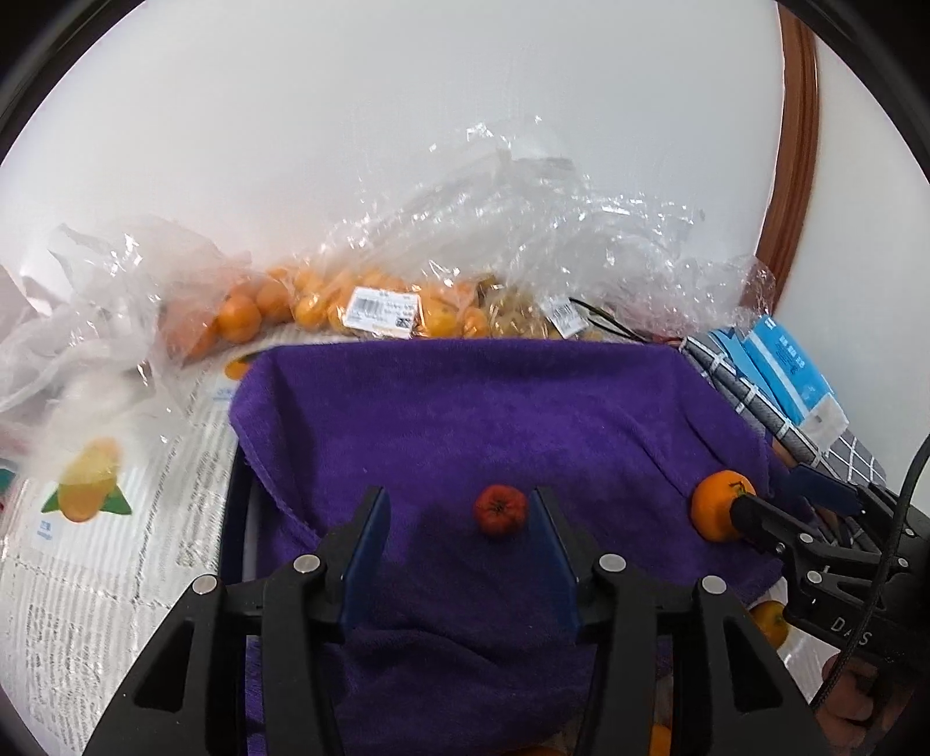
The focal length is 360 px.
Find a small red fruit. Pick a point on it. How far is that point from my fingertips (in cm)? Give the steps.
Where the fingertips would meet: at (458, 497), depth ≈ 13.1 cm
Small red fruit: at (501, 505), depth ≈ 15.1 cm
Forward = object depth − fingertip depth = 15.1 − 13.1 = 2.0 cm
Right of the fingertips ≈ 1.9 cm
Down from the fingertips ≈ 0.9 cm
Total distance = √(forward² + right² + down²) = √(2.0² + 1.9² + 0.9²) = 2.9 cm
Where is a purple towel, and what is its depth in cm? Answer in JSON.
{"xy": [463, 662], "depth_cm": 10.8}
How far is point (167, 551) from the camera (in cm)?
11.9
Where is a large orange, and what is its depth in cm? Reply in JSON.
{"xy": [715, 494], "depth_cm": 15.6}
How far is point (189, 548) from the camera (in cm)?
12.5
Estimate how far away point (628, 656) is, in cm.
4.7
